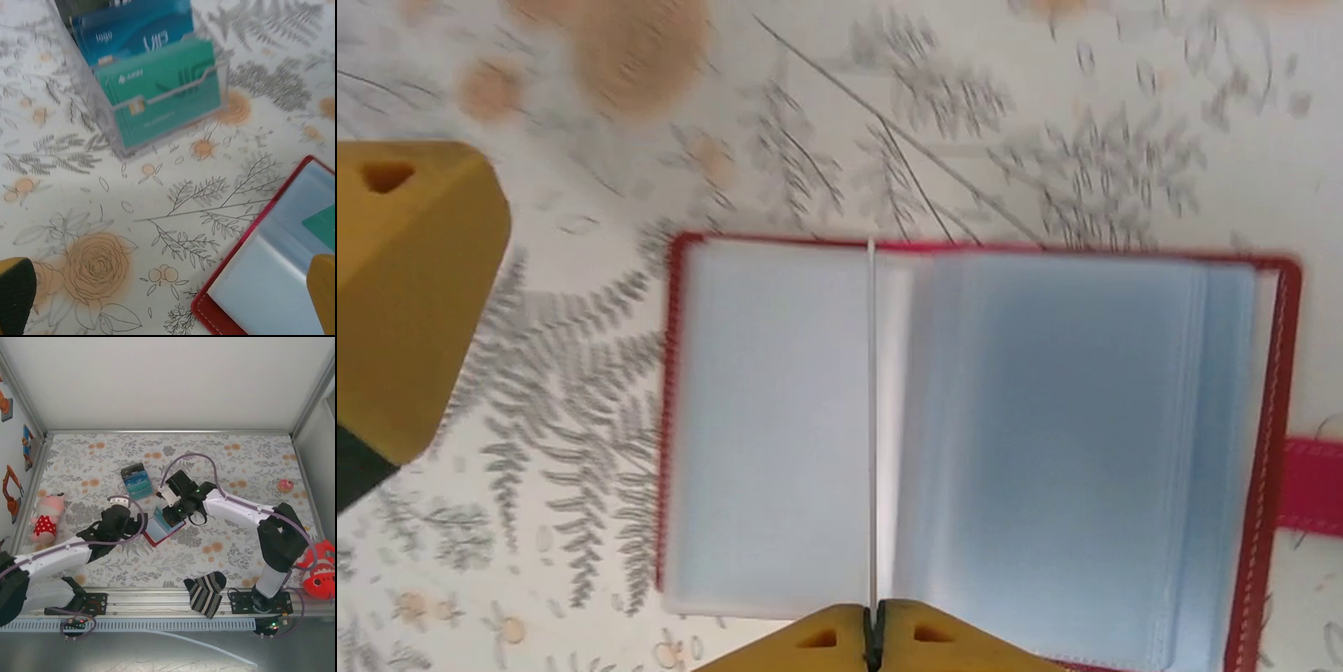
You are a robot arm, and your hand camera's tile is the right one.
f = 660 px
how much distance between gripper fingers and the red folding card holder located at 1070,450 Something like 3.3in.
